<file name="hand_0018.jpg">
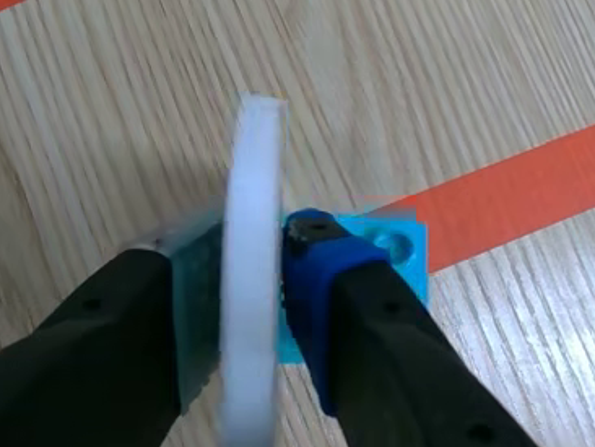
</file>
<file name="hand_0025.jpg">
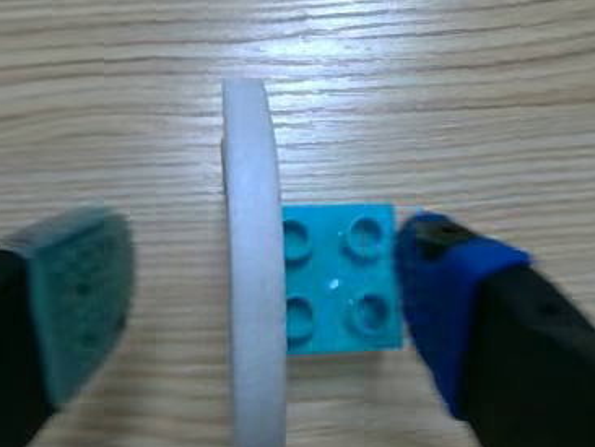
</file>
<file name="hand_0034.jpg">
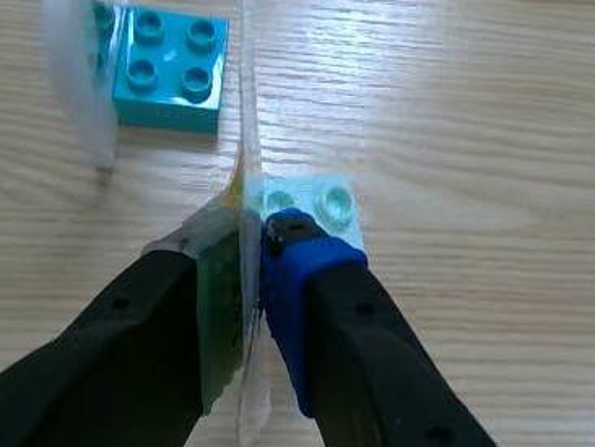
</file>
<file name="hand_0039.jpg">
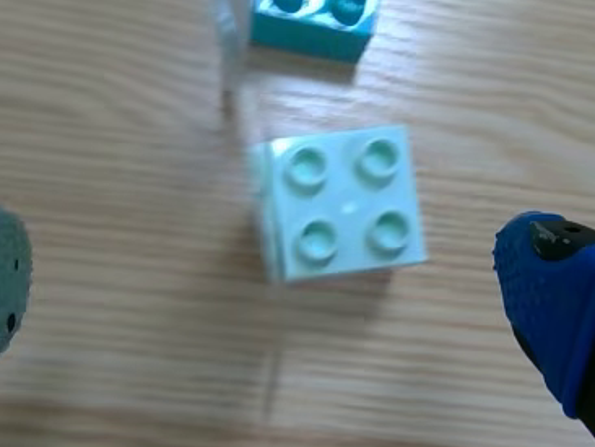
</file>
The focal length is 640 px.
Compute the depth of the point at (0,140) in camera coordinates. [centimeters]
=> The camera sees the point at (0,140) at a depth of 18.2 centimeters.
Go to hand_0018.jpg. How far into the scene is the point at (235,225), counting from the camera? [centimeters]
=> Looking through the camera, the point at (235,225) is about 9.3 centimeters away.
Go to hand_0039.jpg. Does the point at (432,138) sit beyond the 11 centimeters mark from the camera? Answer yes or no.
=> Yes.
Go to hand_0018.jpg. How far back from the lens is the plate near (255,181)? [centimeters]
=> The distance between the lens and the plate near (255,181) is 9.6 centimeters.
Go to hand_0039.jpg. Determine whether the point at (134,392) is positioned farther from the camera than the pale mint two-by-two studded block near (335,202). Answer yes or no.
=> Yes.
